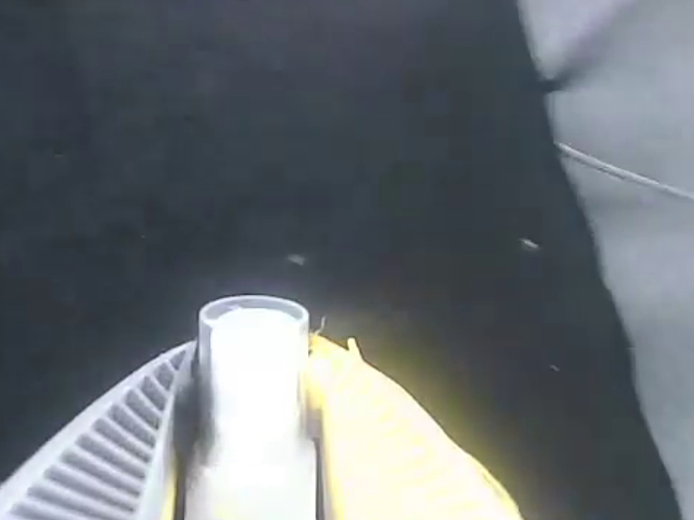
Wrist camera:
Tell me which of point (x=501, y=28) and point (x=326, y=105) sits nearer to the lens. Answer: point (x=326, y=105)
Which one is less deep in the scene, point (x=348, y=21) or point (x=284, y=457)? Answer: point (x=284, y=457)
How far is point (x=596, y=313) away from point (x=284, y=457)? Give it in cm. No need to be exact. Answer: 34
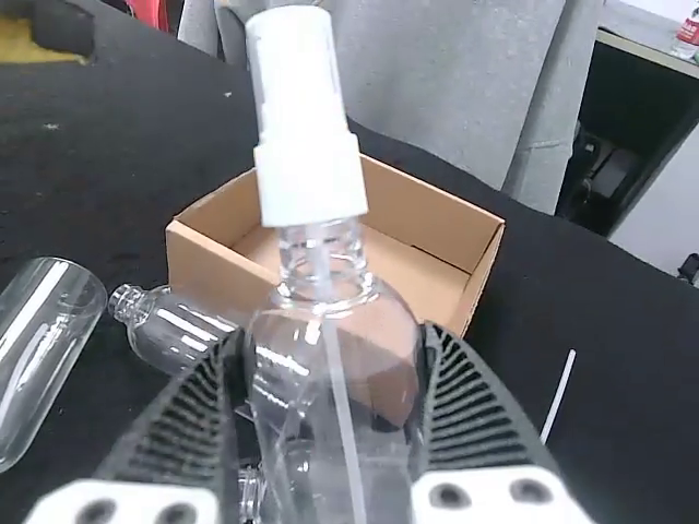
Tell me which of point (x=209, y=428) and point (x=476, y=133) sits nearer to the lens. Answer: point (x=209, y=428)
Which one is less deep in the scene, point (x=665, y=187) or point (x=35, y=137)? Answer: point (x=35, y=137)
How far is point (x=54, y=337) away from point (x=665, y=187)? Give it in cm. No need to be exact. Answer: 160
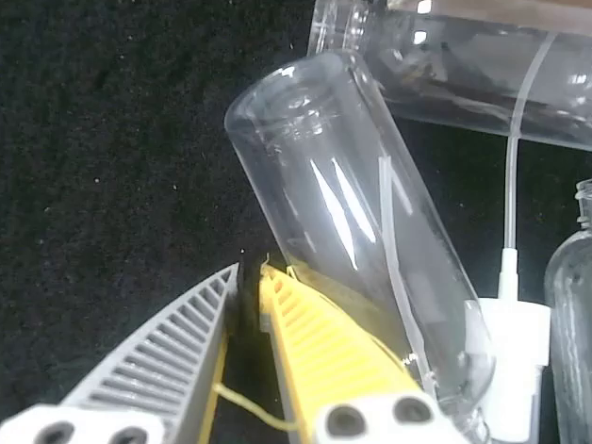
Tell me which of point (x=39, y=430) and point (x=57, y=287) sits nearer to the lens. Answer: point (x=39, y=430)
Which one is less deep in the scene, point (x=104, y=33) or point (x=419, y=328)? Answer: point (x=419, y=328)
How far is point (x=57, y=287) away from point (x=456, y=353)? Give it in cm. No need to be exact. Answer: 12
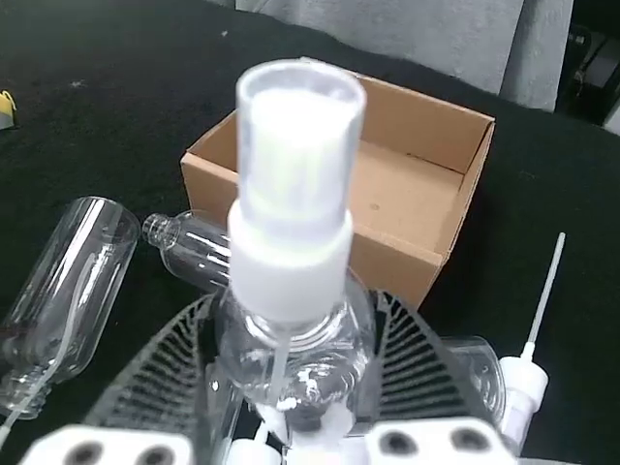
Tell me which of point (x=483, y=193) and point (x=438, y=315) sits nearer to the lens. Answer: point (x=438, y=315)
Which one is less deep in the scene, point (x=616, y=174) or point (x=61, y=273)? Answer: point (x=61, y=273)
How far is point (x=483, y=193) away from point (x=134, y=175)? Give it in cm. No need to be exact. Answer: 25
